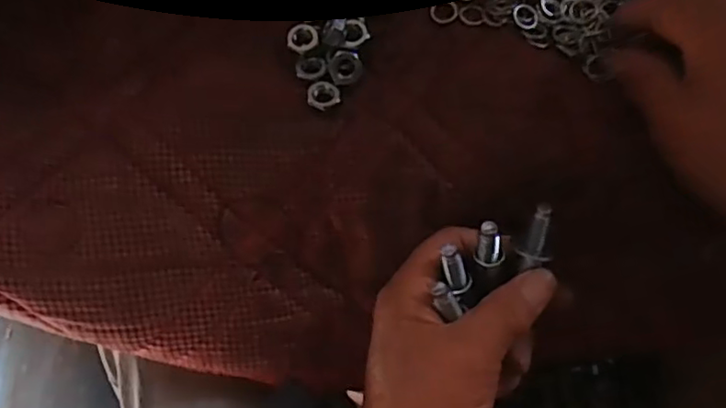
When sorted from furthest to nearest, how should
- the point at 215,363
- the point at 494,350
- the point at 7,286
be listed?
the point at 215,363 > the point at 7,286 > the point at 494,350

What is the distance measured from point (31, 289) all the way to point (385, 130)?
0.179 meters

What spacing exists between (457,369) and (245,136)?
0.150 meters

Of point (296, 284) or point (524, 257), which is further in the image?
point (296, 284)

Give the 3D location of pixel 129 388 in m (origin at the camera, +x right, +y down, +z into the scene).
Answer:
(-0.130, 0.103, 0.341)

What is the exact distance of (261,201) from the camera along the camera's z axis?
299 millimetres

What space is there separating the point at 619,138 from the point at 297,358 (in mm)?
191

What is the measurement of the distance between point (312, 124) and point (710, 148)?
17.3cm

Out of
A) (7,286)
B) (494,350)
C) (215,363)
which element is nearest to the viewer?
(494,350)

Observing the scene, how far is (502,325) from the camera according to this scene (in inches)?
9.88

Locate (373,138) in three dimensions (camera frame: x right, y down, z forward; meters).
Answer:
(0.005, -0.032, 0.298)

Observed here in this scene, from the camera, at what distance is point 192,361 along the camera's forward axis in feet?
0.997

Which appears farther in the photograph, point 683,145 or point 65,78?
point 65,78

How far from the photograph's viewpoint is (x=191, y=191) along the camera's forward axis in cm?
29.5

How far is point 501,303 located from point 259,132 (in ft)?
0.460

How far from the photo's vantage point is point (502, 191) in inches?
11.62

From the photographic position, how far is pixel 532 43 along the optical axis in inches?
12.32

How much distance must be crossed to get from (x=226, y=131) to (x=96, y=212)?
0.071 m

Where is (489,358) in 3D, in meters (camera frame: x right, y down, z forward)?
(0.050, 0.062, 0.243)

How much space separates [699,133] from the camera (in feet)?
0.803

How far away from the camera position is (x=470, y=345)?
9.56 inches

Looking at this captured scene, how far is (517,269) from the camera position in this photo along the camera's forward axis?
26.8cm

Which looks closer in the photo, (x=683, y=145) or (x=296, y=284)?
(x=683, y=145)
